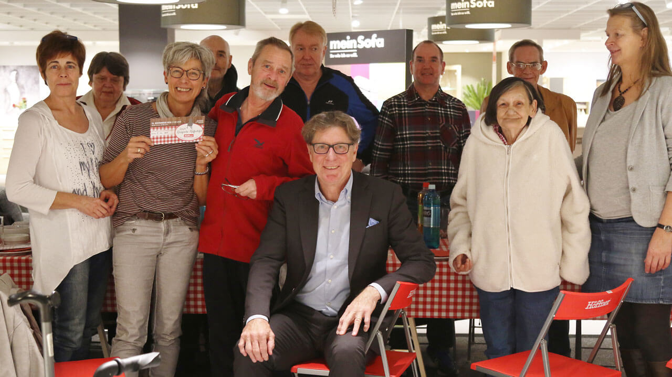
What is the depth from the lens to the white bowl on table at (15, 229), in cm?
336.1
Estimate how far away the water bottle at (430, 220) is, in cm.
331.6
